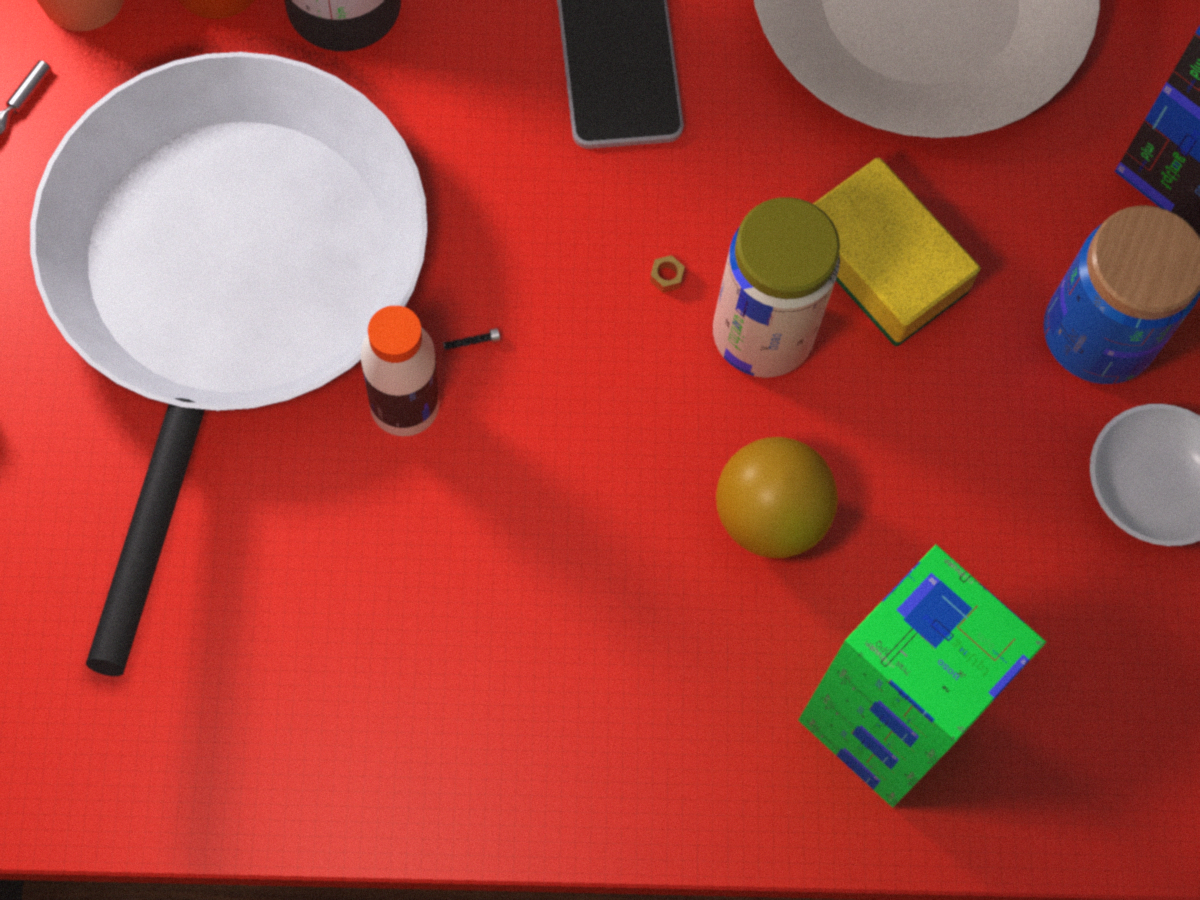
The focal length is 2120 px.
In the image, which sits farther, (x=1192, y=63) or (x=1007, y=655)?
(x=1192, y=63)

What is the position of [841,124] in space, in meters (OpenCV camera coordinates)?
(0.157, -0.212, 1.377)

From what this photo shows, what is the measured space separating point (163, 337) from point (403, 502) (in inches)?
7.21

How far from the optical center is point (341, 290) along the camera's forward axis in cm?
132.1

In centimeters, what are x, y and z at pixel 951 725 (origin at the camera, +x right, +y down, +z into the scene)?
(17.5, 13.7, 105.2)

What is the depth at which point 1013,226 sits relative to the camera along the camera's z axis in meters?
1.36

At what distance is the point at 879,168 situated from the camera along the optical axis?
1326mm

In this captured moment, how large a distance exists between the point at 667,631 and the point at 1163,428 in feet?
1.09

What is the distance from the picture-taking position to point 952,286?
130.1cm

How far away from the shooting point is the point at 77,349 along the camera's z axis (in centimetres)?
125.7

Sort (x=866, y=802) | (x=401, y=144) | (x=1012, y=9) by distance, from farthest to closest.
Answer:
(x=1012, y=9) > (x=401, y=144) > (x=866, y=802)

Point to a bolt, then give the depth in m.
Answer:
(474, 339), 1.310 m

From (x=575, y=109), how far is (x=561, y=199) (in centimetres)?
6.1

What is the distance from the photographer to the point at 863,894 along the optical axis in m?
1.22

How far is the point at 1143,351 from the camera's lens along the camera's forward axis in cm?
126.9

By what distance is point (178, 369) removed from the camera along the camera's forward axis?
4.262 feet

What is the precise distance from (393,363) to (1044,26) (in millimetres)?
509

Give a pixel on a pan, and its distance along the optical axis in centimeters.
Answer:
(219,257), 132.5 centimeters
